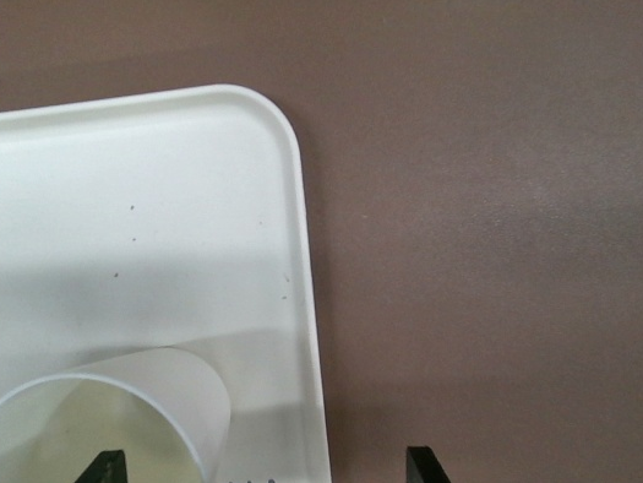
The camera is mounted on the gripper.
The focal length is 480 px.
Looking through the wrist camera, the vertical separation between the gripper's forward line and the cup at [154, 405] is 3 centimeters up.
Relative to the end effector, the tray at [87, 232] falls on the left.
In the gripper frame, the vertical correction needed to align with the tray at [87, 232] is 8 centimeters up.
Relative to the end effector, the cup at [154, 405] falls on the left.
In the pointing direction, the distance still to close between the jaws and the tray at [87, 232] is 6 centimeters.
